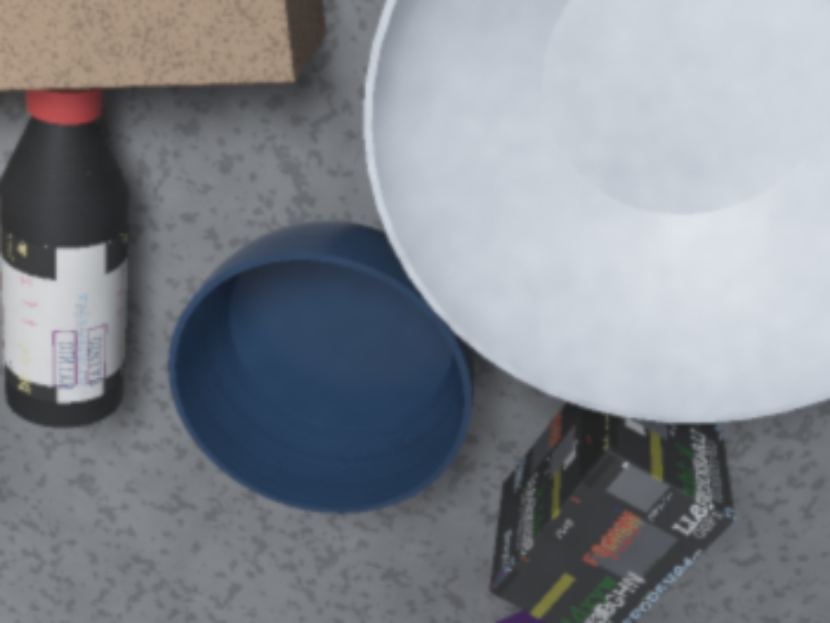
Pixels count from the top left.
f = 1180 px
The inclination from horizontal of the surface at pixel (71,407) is 28 degrees.
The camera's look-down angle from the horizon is 60 degrees.
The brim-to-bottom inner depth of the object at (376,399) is 5.2cm.
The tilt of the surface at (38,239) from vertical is 89 degrees.
